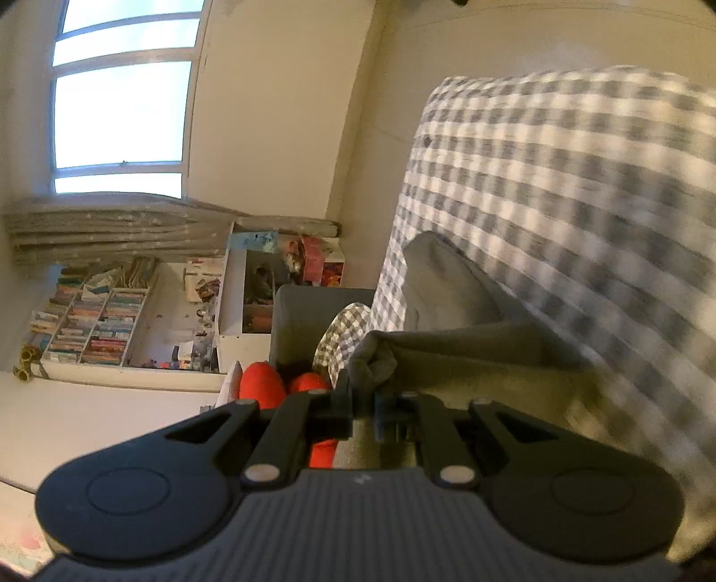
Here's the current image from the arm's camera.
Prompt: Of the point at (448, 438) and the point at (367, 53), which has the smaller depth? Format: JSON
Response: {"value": "point at (448, 438)"}

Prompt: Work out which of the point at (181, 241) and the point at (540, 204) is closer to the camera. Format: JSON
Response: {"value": "point at (540, 204)"}

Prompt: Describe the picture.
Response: A gripper holds a dark greenish-grey cloth by a grey and white checked surface, in a room with a window, a curtain and full shelves, seen sideways.

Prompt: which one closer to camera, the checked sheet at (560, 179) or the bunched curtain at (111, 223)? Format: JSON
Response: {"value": "checked sheet"}

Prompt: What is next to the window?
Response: A curtain is next to the window.

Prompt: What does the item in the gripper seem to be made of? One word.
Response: Fabric

